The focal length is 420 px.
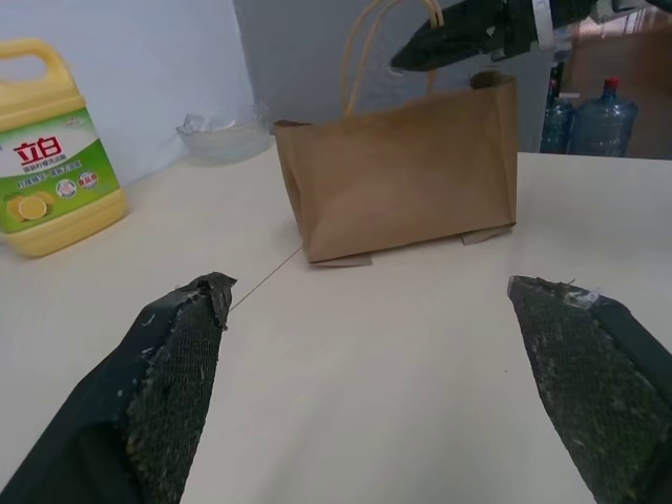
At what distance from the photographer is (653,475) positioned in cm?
6.1

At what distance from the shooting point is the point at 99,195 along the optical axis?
51.9cm

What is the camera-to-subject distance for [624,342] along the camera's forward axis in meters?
0.063

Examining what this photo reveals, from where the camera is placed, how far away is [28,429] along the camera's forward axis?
28.0 centimetres

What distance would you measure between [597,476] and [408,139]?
33.9cm

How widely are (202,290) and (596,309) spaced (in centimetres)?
7.5

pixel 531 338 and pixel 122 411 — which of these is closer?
pixel 122 411

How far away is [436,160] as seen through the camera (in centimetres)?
38.2

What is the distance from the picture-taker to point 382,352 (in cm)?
29.7

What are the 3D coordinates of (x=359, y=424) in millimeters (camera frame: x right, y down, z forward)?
(14, 102, 250)

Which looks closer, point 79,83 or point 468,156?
point 468,156

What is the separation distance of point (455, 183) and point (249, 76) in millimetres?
622

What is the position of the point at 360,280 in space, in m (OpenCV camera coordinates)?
(0.022, 0.023, 0.375)

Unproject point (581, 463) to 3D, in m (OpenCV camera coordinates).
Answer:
(0.044, 0.037, 0.074)

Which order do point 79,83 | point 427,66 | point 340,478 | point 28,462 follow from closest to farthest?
1. point 28,462
2. point 340,478
3. point 427,66
4. point 79,83

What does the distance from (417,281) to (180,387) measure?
30.6 centimetres

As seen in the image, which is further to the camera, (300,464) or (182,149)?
(182,149)

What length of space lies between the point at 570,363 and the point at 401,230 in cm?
32.1

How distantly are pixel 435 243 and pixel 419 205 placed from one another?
0.144 ft

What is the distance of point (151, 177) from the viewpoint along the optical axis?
69.3 centimetres

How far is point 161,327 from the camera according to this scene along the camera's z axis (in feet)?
0.230

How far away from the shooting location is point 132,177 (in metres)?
0.684

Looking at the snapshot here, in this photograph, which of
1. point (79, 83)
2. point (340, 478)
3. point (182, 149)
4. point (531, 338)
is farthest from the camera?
point (182, 149)
